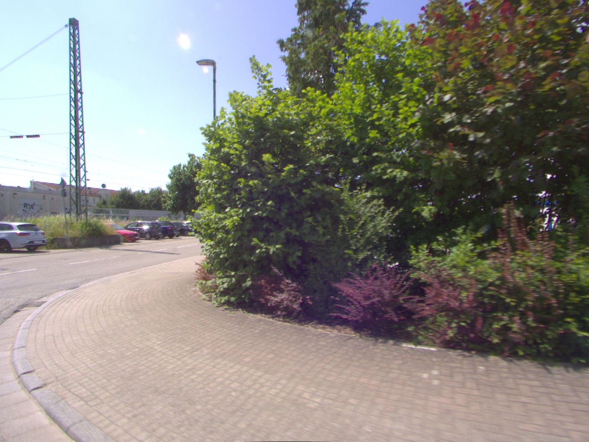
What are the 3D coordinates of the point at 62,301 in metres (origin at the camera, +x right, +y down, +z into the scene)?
(-4.61, 1.53, 7.05)

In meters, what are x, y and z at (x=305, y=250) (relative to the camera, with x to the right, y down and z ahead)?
(0.19, 0.47, 6.02)

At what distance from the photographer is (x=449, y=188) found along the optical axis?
5203 millimetres

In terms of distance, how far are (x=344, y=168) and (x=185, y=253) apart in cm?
1389

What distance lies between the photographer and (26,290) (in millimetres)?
8345

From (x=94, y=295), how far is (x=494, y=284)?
7.37 m

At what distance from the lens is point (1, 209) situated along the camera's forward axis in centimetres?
2234

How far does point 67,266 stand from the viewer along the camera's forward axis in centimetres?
1244

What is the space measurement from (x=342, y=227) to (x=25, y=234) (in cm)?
1771

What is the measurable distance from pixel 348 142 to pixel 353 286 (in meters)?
3.16

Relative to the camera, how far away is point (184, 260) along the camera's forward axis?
1474 centimetres

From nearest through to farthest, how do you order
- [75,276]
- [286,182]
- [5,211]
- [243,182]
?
[286,182] < [243,182] < [75,276] < [5,211]

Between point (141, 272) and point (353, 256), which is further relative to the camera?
point (141, 272)

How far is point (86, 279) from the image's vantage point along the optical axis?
402 inches

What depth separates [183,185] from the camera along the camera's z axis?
39.3 meters

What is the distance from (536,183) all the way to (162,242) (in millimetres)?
25263

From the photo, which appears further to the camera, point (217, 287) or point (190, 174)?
point (190, 174)

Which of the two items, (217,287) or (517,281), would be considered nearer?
(517,281)

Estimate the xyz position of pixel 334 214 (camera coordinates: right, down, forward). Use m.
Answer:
(0.62, -0.10, 5.72)

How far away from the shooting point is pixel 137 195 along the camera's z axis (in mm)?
71205

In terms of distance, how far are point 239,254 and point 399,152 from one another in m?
3.23

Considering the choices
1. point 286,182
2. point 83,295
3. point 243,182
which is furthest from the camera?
point 83,295

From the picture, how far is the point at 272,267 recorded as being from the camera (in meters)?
6.26
